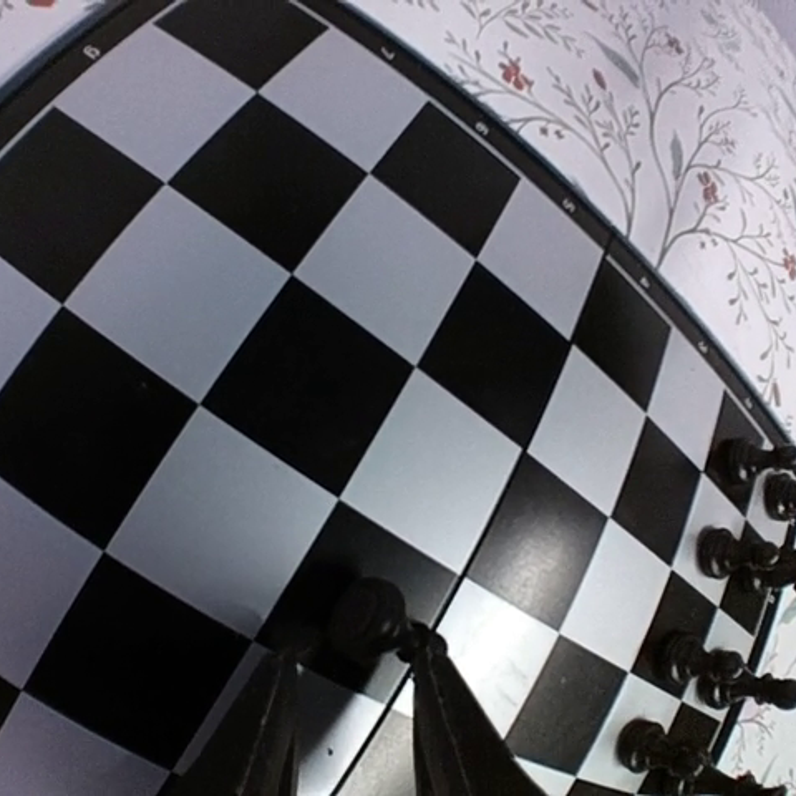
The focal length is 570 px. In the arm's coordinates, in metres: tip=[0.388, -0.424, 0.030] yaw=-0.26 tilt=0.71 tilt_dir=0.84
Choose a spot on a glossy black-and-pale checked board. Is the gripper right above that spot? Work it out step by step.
Glossy black-and-pale checked board: pixel (247, 340)
Going straight down, the gripper lands at: (341, 663)
Error right in the image ~ -0.019 m
Error up in the image ~ 0.062 m
Image right, in the arm's axes = (cos(yaw), sin(yaw)) = (cos(-0.26), sin(-0.26)) = (0.966, -0.257)
Image up, in the arm's axes = (-sin(yaw), cos(yaw)) = (0.257, 0.966)
Move = error right * image right + error up * image up = -0.019 * (0.966, -0.257) + 0.062 * (0.257, 0.966) = (-0.002, 0.065) m
Target = tip + move = (0.388, -0.424) + (-0.002, 0.065) = (0.386, -0.359) m
Length of the move = sqrt((-0.002)**2 + 0.065**2) = 0.065 m
Lined up (within 0.02 m)? 0.065 >= 0.02, so no
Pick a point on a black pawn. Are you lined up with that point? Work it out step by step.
Black pawn: pixel (685, 662)
Going straight down, the gripper lands at: (341, 663)
Error right in the image ~ 0.099 m
Error up in the image ~ -0.017 m
Image right, in the arm's axes = (cos(yaw), sin(yaw)) = (cos(-0.26), sin(-0.26)) = (0.966, -0.257)
Image up, in the arm's axes = (-sin(yaw), cos(yaw)) = (0.257, 0.966)
Move = error right * image right + error up * image up = 0.099 * (0.966, -0.257) + (-0.017) * (0.257, 0.966) = (0.091, -0.042) m
Target = tip + move = (0.388, -0.424) + (0.091, -0.042) = (0.479, -0.466) m
Length of the move = sqrt(0.091**2 + (-0.042)**2) = 0.100 m
Lined up (within 0.02 m)? 0.100 >= 0.02, so no
